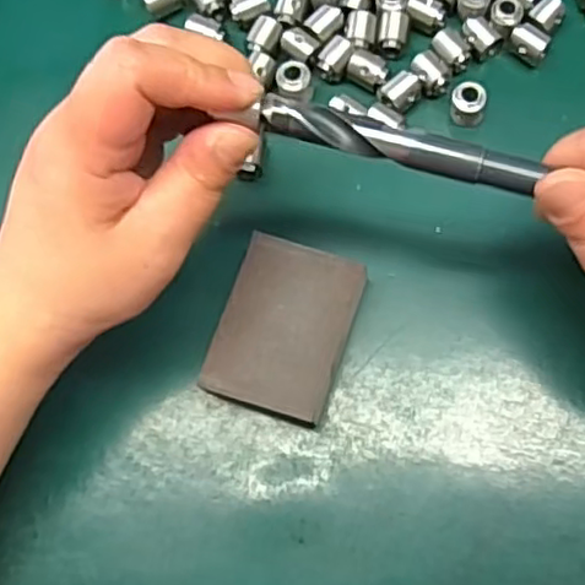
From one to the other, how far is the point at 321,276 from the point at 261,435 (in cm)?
7.3

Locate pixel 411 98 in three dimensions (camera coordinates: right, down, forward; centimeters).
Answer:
(5.6, -9.1, 35.4)

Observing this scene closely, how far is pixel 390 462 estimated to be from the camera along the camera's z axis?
0.32 metres

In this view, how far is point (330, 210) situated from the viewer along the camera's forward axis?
0.36 meters

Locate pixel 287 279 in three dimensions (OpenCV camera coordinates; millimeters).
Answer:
(-1, -6, 323)

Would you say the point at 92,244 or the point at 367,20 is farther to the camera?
the point at 367,20

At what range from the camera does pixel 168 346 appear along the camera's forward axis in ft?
1.15

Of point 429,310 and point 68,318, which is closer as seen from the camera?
point 68,318

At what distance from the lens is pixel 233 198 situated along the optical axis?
0.36 m

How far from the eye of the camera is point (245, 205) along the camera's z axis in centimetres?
35.8

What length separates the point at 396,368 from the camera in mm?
332

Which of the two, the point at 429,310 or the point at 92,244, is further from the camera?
the point at 429,310

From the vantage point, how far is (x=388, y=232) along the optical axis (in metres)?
0.35

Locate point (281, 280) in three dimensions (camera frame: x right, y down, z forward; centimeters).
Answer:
(-0.4, -0.5, 32.3)

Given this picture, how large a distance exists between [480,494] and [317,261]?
11.8 centimetres

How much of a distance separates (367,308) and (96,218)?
13.5 centimetres

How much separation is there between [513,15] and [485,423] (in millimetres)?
193

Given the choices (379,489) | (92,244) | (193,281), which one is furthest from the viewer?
(193,281)

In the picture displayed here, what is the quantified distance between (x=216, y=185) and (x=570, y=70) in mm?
204

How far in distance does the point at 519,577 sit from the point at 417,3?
26.3 centimetres

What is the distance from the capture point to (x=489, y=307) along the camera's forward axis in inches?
13.15

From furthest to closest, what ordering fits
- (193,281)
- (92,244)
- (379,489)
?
(193,281)
(379,489)
(92,244)

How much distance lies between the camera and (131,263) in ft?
0.86
